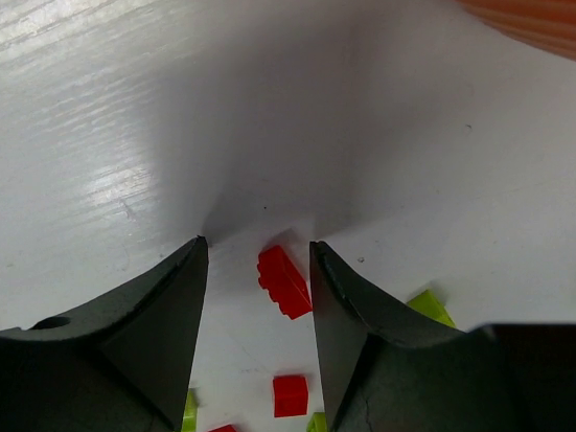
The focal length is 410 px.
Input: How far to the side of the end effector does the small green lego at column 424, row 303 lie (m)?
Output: 0.071m right
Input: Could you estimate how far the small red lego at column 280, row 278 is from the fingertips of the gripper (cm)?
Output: ~1.5cm
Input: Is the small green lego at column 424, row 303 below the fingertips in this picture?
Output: yes
